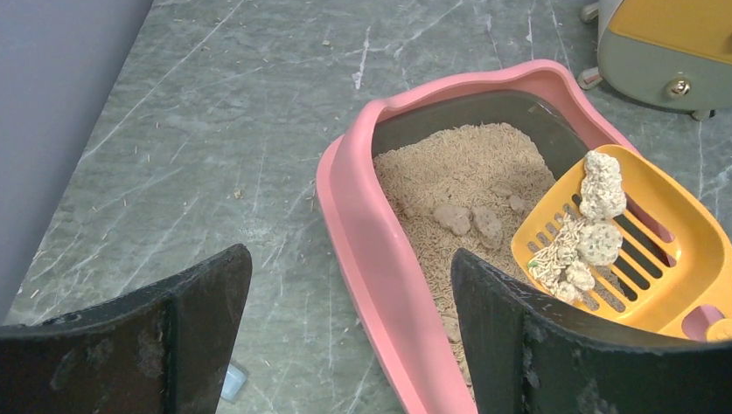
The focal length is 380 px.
Question: hey which is further back, the spot at (486,137) or the scoop at (673,258)
Answer: The spot at (486,137) is farther.

Question: Let me know the depth of the spot at (221,321).
Answer: I'd say 118mm.

Question: Guess how far the spot at (66,234) is from the lens.
Answer: 360mm from the camera.

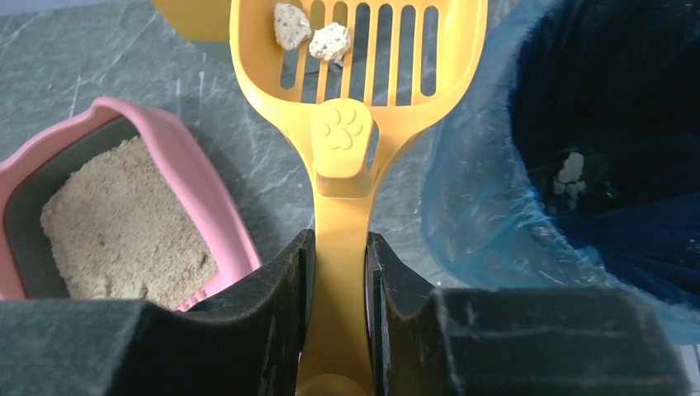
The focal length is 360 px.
Question: hey which is further back, the litter box at (207,182) or the bin at (594,124)
Answer: The litter box is farther.

Question: Let me know the depth of the spot at (620,27).
Answer: I'd say 260mm.

Question: Guess how far the spot at (655,164) is from the lens.
Answer: 322mm from the camera.

